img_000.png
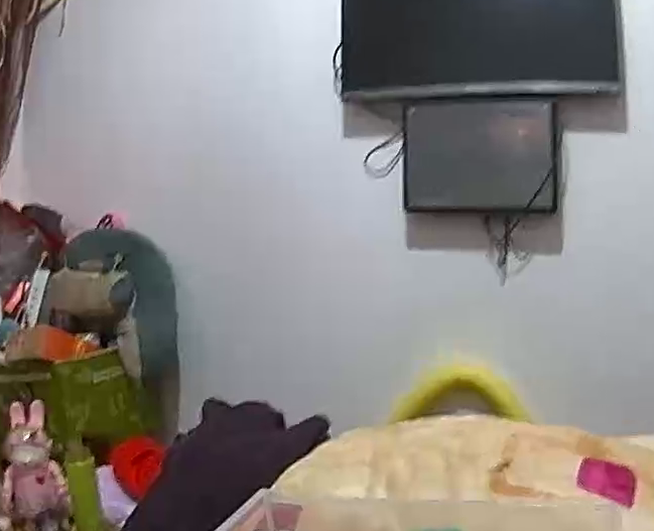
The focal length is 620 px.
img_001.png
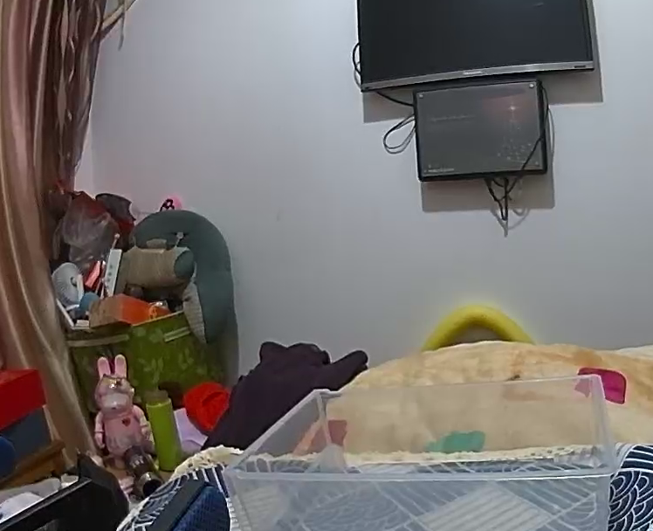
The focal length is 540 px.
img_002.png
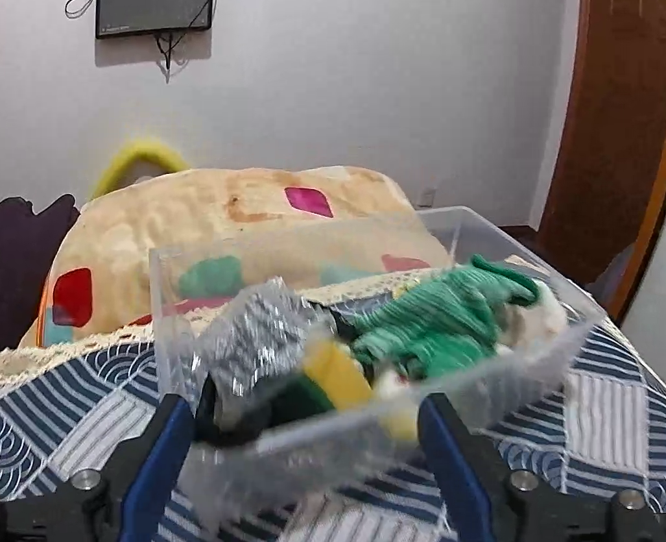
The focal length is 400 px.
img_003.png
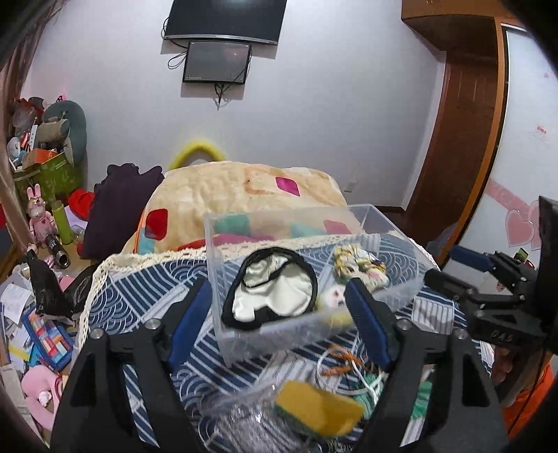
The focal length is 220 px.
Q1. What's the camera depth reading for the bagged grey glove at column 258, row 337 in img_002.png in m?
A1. 0.17 m.

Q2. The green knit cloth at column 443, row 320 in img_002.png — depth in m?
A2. 0.21 m.

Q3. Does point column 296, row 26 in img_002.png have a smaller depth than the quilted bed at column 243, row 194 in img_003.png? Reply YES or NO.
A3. NO.

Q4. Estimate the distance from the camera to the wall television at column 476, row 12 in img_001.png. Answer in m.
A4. 1.50 m.

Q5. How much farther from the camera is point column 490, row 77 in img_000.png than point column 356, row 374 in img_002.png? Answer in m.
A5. 1.33 m.

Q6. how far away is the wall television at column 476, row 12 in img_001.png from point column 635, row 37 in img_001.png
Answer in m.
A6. 0.50 m.

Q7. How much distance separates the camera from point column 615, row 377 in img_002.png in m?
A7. 0.25 m.

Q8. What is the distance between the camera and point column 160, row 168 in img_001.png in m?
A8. 2.14 m.

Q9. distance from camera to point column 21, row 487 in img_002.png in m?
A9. 0.16 m.

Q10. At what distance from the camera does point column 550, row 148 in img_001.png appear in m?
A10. 1.51 m.

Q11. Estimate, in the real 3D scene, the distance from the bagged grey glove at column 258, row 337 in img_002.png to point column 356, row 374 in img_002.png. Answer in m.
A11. 0.05 m.

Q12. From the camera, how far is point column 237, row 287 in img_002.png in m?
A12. 0.28 m.

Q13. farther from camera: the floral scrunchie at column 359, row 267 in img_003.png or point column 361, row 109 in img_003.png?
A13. Point column 361, row 109 in img_003.png.

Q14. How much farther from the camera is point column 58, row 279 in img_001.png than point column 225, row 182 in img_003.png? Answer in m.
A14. 1.29 m.

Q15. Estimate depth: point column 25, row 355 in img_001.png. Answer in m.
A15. 1.73 m.

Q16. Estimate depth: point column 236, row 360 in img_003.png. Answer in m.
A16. 0.18 m.

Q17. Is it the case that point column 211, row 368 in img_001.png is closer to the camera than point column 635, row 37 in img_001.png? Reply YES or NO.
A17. NO.

